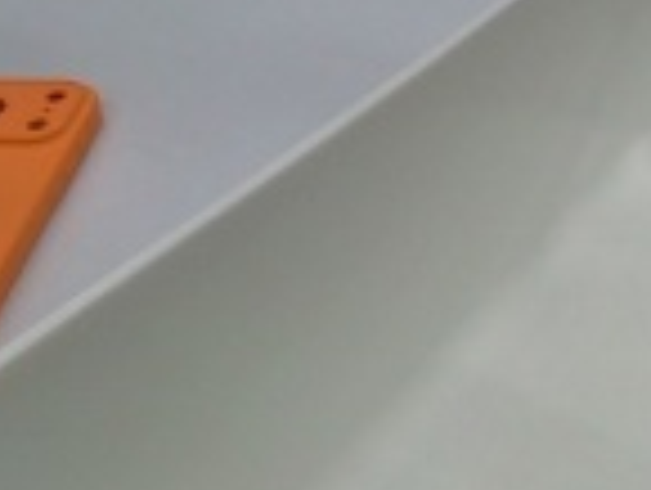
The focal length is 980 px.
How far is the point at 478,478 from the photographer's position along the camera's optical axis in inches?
9.26

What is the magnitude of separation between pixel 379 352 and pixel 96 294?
0.319 feet

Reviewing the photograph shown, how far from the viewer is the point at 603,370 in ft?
0.850

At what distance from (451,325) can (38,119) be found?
0.581 ft

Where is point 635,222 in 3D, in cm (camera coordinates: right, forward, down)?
(9.4, 30.5, -0.8)

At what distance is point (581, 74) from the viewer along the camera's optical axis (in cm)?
27.5

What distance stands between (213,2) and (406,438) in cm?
26.9

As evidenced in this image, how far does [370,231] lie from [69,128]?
0.173 meters

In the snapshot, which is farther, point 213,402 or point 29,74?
point 29,74

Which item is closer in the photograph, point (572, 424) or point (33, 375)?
point (33, 375)

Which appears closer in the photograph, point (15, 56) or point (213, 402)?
point (213, 402)

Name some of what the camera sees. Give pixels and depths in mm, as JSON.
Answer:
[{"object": "white bin", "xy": [567, 370], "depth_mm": 259}]

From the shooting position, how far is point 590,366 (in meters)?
0.260

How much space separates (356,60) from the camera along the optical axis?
15.63 inches

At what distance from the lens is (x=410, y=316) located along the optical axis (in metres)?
0.243

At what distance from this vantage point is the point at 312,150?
18.3 cm

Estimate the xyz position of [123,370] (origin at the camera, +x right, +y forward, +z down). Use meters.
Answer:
(-0.034, 0.163, 0.021)

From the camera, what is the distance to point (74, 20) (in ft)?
1.450
